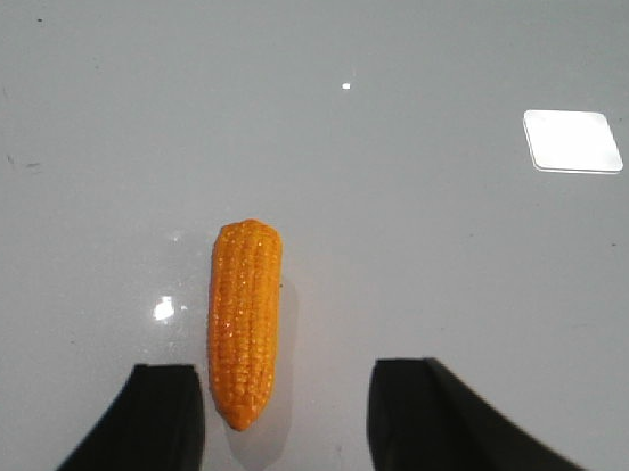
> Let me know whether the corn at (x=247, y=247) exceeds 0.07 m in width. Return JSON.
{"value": false}
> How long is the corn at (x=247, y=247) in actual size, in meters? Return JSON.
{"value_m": 0.133}
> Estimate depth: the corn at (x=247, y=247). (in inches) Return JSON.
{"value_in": 14.0}
